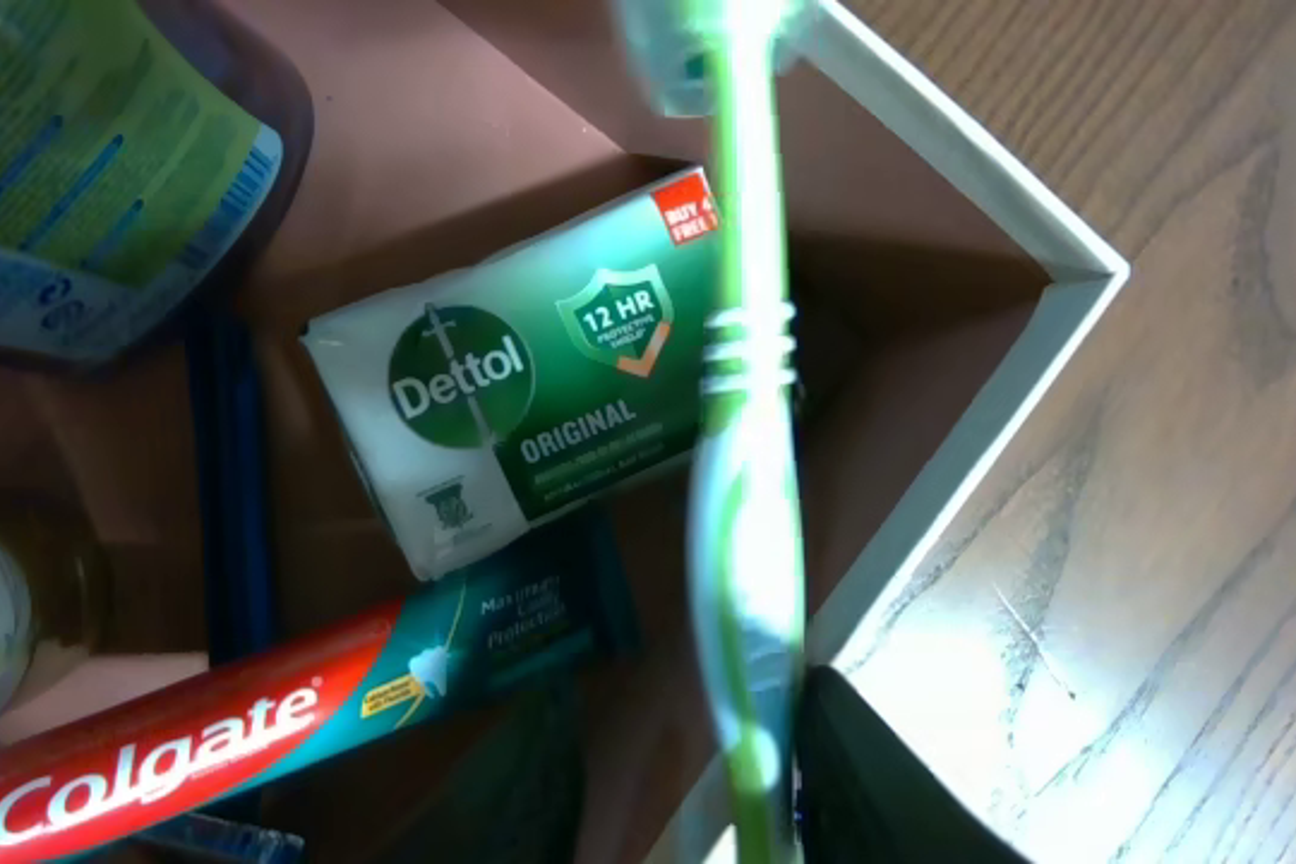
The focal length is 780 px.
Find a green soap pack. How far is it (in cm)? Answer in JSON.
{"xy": [512, 370], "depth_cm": 15.0}
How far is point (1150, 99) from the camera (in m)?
0.20
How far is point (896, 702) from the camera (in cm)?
19.3
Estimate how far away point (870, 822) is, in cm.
6.3
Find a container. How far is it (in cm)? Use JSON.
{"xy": [490, 130], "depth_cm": 17.5}
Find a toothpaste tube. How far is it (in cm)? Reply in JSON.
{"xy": [37, 800], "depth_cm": 11.7}
